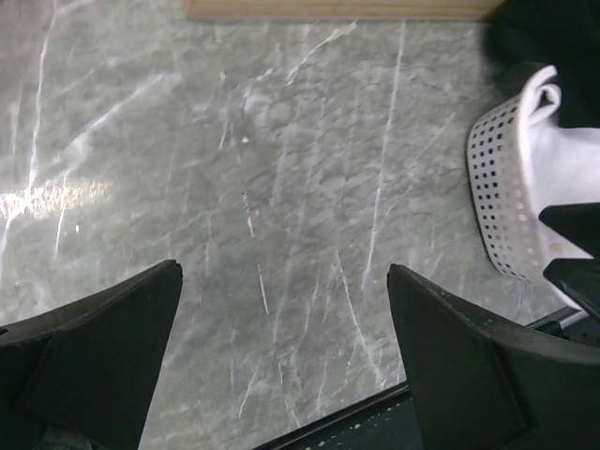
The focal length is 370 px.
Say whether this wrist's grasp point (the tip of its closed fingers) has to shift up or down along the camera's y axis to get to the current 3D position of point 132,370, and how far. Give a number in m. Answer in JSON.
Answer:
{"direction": "down", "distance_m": 0.025}

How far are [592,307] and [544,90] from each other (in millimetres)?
223

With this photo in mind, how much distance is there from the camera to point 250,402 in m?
0.304

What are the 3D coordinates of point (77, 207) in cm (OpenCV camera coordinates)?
(-15.6, -1.4, 25.7)

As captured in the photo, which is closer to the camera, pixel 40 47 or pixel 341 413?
pixel 40 47

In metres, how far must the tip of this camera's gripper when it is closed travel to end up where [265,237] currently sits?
0.165

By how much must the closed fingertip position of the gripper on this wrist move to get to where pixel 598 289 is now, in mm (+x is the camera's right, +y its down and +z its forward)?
(159, 14, 35)

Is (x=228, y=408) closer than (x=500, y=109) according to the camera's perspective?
Yes

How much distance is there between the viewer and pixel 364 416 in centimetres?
34.7

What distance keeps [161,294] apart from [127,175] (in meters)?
0.174

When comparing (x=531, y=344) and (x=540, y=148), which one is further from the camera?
(x=540, y=148)

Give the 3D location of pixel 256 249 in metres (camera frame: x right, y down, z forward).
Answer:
(-0.036, 0.019, 0.309)

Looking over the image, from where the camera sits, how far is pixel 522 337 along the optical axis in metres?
0.077

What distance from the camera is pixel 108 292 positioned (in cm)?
10.5

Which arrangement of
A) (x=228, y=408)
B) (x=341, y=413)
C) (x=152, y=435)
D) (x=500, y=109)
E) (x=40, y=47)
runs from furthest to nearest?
1. (x=500, y=109)
2. (x=341, y=413)
3. (x=228, y=408)
4. (x=152, y=435)
5. (x=40, y=47)

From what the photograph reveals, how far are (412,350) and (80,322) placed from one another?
9.4 cm

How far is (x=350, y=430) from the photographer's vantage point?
340 millimetres

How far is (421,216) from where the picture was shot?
382 millimetres

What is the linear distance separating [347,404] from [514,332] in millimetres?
297

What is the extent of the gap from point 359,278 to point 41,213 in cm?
26.1

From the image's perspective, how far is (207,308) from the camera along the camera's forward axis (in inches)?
11.48

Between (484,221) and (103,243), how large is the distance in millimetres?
368

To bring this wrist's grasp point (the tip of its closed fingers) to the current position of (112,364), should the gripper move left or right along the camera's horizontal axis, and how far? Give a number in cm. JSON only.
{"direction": "left", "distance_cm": 4.3}

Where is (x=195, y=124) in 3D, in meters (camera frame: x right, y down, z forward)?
(-0.082, -0.082, 0.291)

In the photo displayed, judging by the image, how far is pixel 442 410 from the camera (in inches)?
3.63

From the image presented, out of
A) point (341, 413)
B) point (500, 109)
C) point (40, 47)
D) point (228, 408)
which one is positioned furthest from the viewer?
point (500, 109)

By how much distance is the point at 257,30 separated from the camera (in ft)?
1.032
